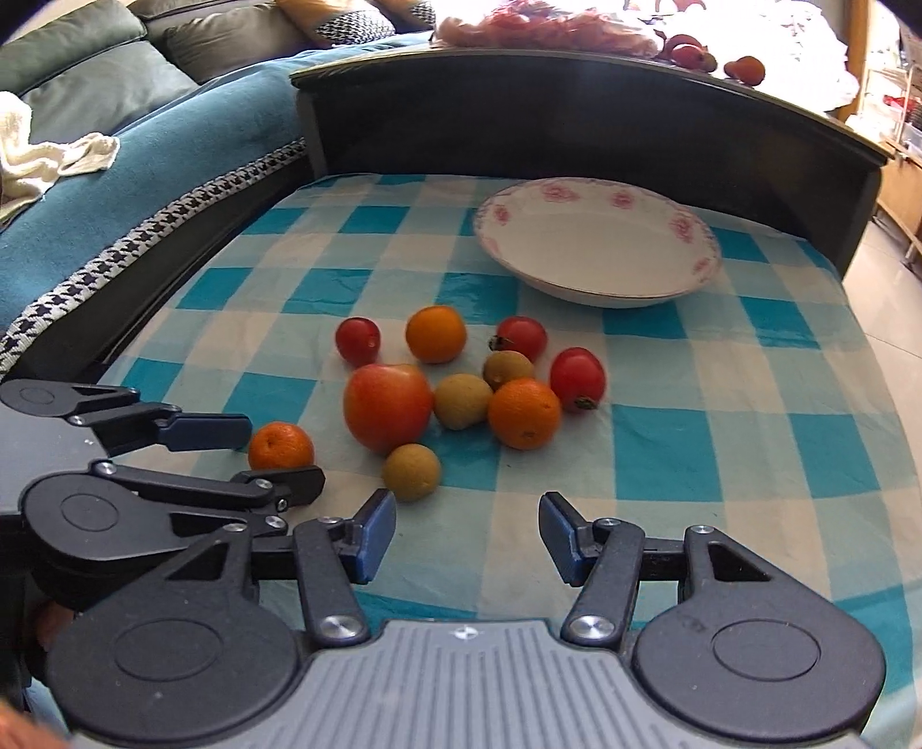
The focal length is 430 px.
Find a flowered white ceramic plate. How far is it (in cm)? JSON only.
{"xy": [597, 243], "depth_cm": 30.7}
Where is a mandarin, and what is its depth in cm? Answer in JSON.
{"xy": [523, 414], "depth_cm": 19.0}
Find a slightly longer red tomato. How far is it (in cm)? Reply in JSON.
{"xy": [577, 375], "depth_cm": 20.5}
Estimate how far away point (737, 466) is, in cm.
18.5
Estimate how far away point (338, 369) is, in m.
0.248
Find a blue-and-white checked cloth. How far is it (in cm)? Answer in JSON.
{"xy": [747, 417], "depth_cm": 20.1}
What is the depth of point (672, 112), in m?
0.291
